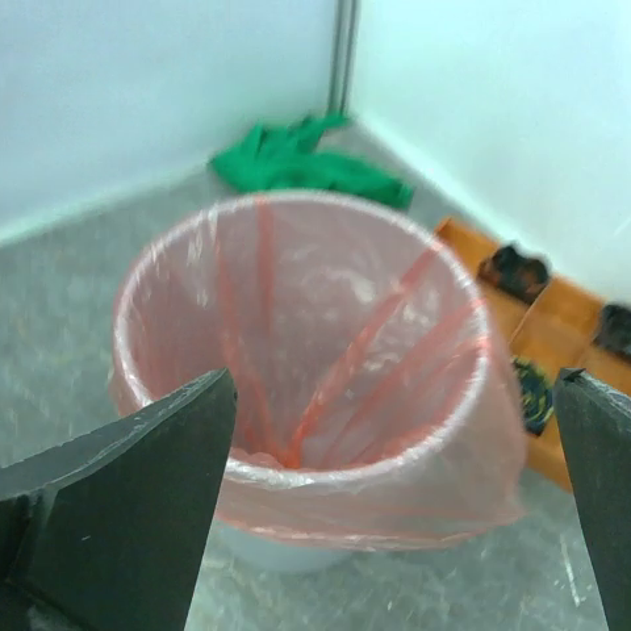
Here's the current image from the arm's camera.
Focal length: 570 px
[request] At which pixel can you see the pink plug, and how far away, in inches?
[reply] Pink plug not visible
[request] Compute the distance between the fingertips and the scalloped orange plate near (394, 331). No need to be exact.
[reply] Scalloped orange plate not visible
